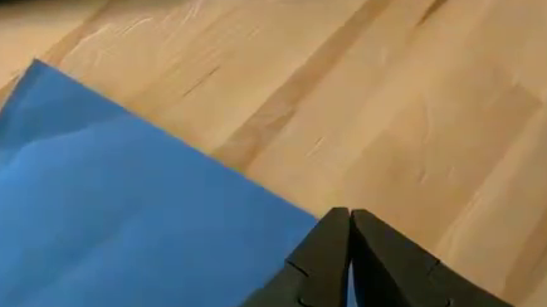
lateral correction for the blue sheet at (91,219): Left
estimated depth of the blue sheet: 151 mm
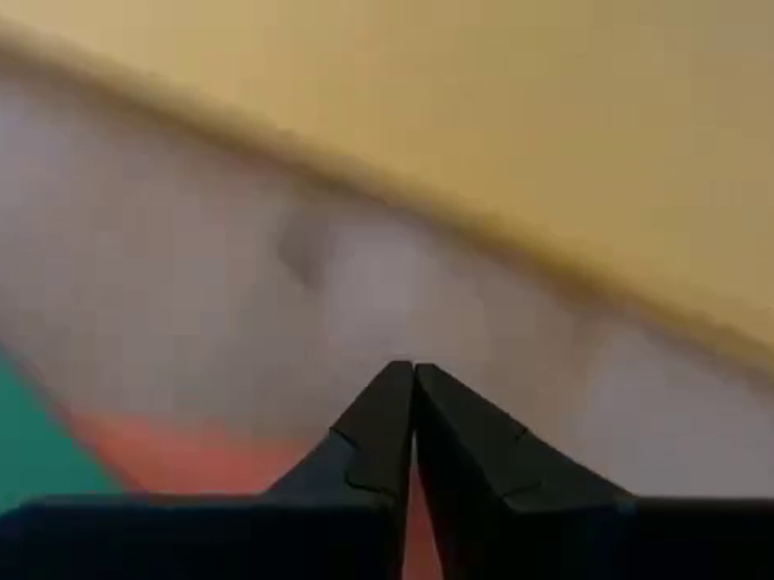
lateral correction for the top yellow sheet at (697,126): Right
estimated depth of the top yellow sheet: 121 mm
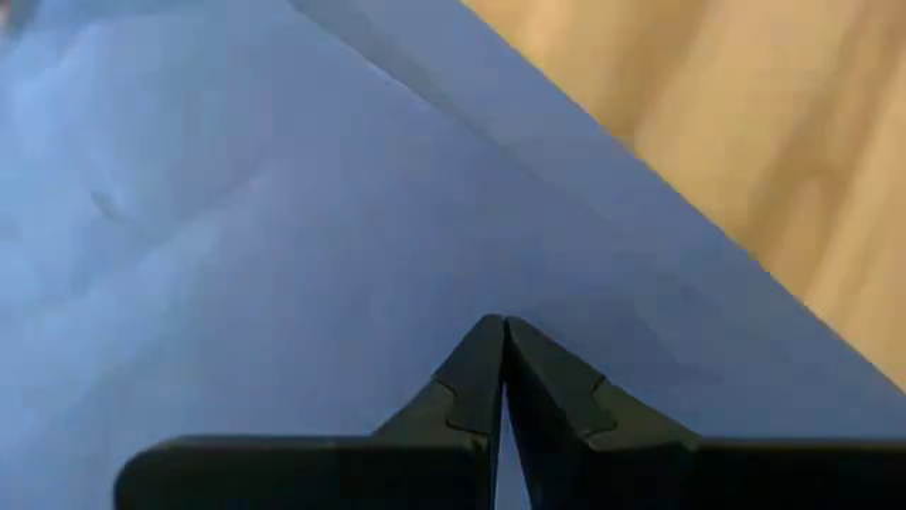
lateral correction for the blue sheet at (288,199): Left
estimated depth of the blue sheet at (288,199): 103 mm
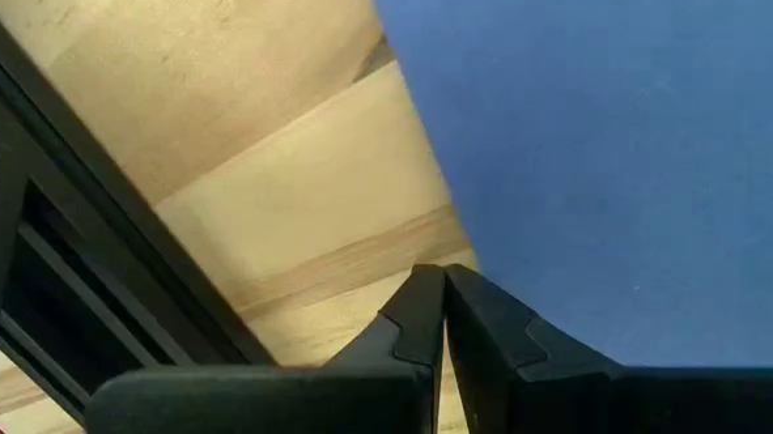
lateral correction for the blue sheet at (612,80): Right
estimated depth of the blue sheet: 79 mm
